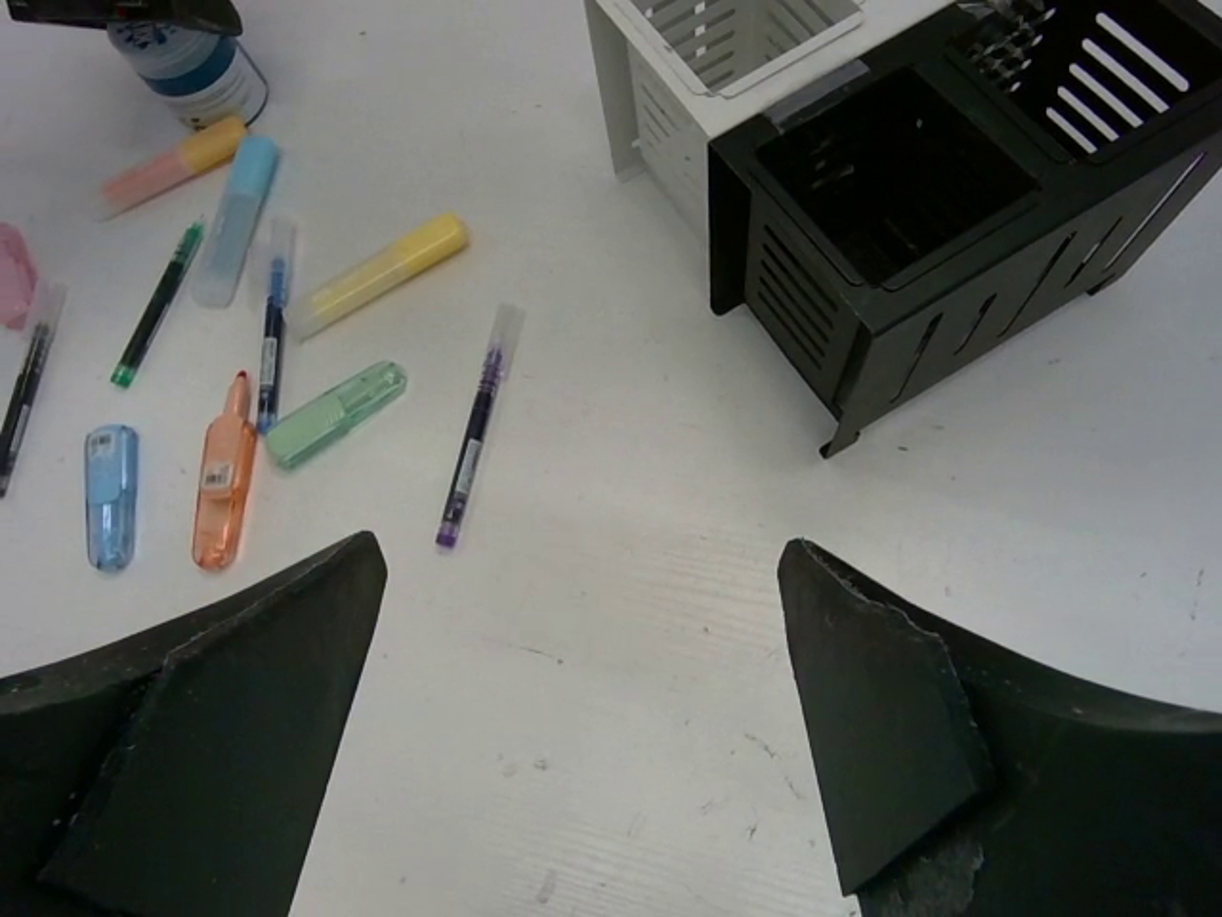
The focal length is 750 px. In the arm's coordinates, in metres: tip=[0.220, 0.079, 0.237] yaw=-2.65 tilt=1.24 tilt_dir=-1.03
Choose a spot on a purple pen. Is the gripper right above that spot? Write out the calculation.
Purple pen: at (503, 342)
Going straight down, the gripper lands at: (666, 666)
Offset right in the picture ~ -0.089 m
Offset up in the picture ~ 0.179 m
Picture right, in the arm's axes = (cos(yaw), sin(yaw)) = (cos(-2.65), sin(-2.65)) = (-0.882, -0.472)
Picture up, in the arm's axes = (-sin(yaw), cos(yaw)) = (0.472, -0.882)
Move = offset right * picture right + offset up * picture up = -0.089 * (-0.882, -0.472) + 0.179 * (0.472, -0.882) = (0.163, -0.116) m
Target = tip + move = (0.220, 0.079) + (0.163, -0.116) = (0.383, -0.037) m
Length of the move = sqrt(0.163**2 + (-0.116)**2) = 0.200 m
Lined up (within 0.02 m)? 0.200 >= 0.02, so no
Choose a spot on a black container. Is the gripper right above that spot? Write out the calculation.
Black container: at (982, 172)
Going straight down, the gripper lands at: (666, 666)
Offset right in the picture ~ 0.137 m
Offset up in the picture ~ 0.175 m
Picture right, in the arm's axes = (cos(yaw), sin(yaw)) = (cos(-2.65), sin(-2.65)) = (-0.882, -0.472)
Picture up, in the arm's axes = (-sin(yaw), cos(yaw)) = (0.472, -0.882)
Move = offset right * picture right + offset up * picture up = 0.137 * (-0.882, -0.472) + 0.175 * (0.472, -0.882) = (-0.038, -0.219) m
Target = tip + move = (0.220, 0.079) + (-0.038, -0.219) = (0.182, -0.140) m
Length of the move = sqrt((-0.038)**2 + (-0.219)**2) = 0.222 m
Lined up (within 0.02 m)? 0.222 >= 0.02, so no
